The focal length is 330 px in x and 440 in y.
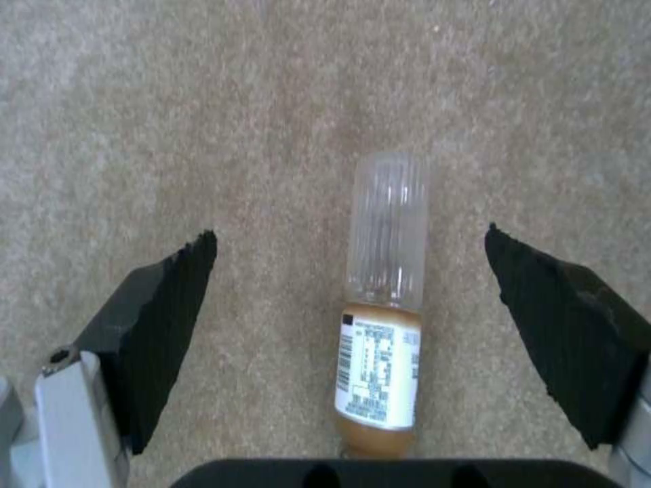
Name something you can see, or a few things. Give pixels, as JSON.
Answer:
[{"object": "bottle", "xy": [384, 298]}]

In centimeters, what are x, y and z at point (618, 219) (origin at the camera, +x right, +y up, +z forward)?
(21.0, 1.3, 23.5)

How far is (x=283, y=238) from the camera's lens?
0.276 meters

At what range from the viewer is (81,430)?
0.061 meters

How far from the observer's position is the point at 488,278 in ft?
0.798

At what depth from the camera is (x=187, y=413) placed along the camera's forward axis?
0.882 feet

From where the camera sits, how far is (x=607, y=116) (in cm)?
24.7

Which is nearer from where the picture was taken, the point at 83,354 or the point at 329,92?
the point at 83,354

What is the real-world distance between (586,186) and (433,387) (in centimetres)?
15.9

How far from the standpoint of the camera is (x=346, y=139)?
0.917ft

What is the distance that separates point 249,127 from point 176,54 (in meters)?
0.105

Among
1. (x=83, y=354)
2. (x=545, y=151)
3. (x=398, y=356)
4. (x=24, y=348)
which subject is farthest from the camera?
(x=24, y=348)

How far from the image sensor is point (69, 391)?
6.5cm

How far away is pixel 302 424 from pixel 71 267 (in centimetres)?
24.8

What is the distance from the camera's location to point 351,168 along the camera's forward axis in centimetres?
27.5

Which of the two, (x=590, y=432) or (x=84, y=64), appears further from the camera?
(x=84, y=64)

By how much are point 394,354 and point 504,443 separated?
10.3cm

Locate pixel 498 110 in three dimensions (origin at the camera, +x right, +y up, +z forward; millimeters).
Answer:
(137, 79, 261)
